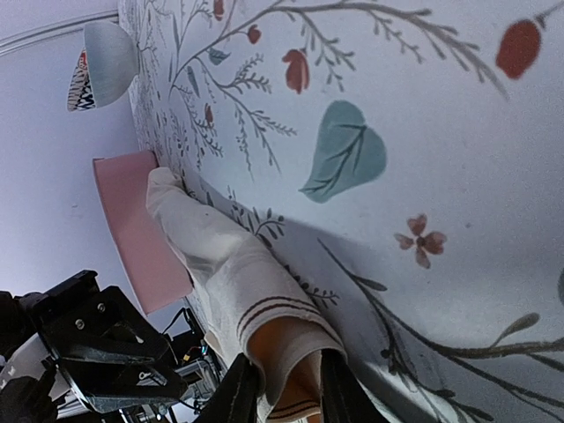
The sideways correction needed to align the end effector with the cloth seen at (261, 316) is 0.008 metres to the left.
